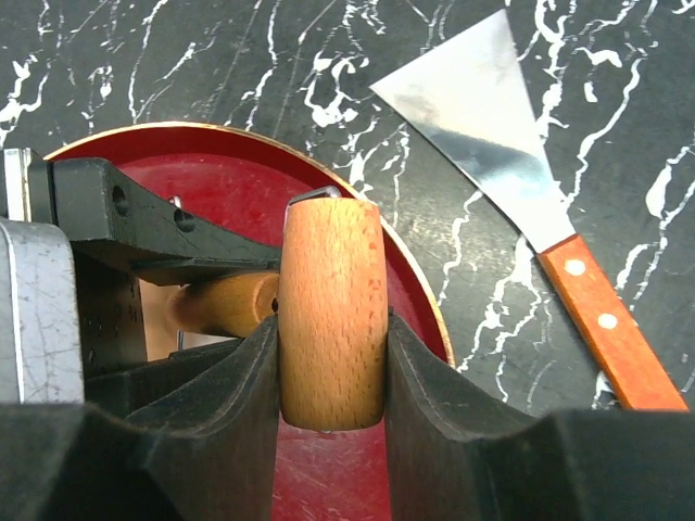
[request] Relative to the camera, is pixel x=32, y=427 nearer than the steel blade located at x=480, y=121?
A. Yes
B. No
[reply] A
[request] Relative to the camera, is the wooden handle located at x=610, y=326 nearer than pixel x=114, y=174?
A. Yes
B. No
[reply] B
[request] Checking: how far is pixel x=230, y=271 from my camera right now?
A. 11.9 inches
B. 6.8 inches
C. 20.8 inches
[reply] B
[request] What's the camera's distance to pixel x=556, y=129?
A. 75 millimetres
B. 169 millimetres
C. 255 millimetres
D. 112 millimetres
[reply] C
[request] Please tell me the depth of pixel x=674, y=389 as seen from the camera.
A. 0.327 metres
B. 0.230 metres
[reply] B
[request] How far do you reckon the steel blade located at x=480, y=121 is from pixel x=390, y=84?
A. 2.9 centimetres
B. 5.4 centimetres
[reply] B
